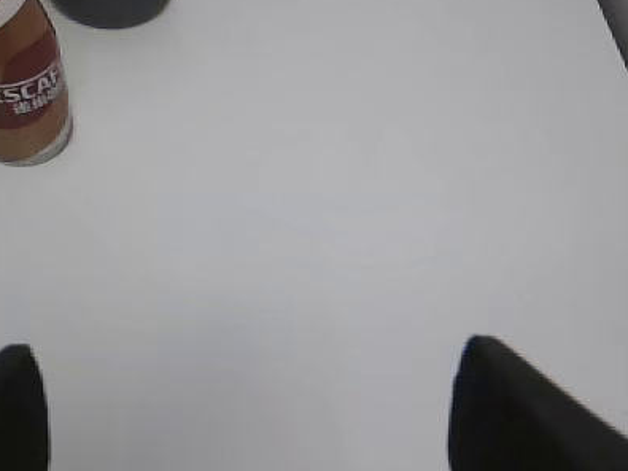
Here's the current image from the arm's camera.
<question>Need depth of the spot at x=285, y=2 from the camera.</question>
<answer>558 mm.</answer>
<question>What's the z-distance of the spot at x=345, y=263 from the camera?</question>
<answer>425 mm.</answer>
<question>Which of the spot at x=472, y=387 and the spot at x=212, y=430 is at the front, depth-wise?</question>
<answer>The spot at x=472, y=387.</answer>
